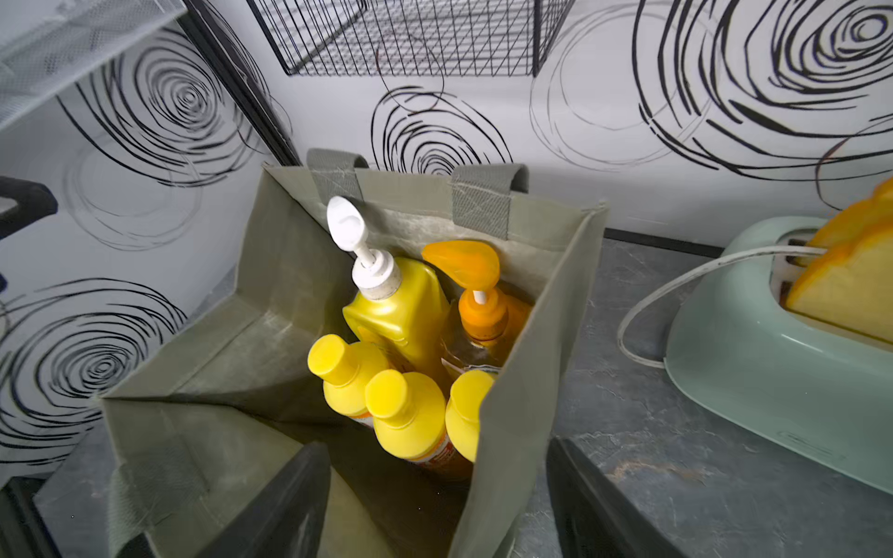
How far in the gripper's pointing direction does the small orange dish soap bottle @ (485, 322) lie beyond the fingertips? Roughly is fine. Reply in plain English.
Moving straight along its axis, the tool tip reaches the level of the small orange dish soap bottle @ (485, 322) after 12 centimeters.
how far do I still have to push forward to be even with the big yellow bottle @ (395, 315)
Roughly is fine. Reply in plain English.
The big yellow bottle @ (395, 315) lies ahead of the gripper tips, along the gripper axis, by 14 centimeters.
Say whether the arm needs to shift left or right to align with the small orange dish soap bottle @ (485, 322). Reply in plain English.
The small orange dish soap bottle @ (485, 322) is positioned to the gripper's right.
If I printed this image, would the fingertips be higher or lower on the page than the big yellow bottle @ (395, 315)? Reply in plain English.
In the image, the fingertips appear lower than the big yellow bottle @ (395, 315).
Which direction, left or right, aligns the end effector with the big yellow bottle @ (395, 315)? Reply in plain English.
For alignment with the big yellow bottle @ (395, 315), the direction of travel is left.
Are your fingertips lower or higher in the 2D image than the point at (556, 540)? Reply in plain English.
In the 2D image, the fingertips appear higher than the point at (556, 540).
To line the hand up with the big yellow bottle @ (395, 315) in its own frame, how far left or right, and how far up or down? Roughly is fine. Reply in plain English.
To center the big yellow bottle @ (395, 315) on the tool axis, the gripper moves 3 centimeters left and 5 centimeters down.
